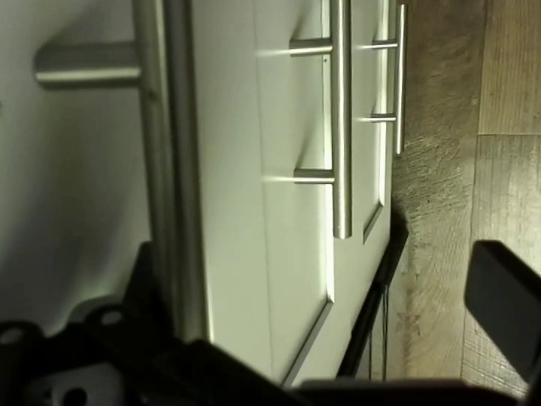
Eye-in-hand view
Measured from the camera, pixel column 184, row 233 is 0.119m away.
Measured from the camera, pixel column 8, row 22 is 0.114m away.
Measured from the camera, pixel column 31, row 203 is 0.124m away.
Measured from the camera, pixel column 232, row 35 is 0.237m away.
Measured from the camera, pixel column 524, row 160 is 0.830m away.
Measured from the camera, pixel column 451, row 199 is 0.866m away.
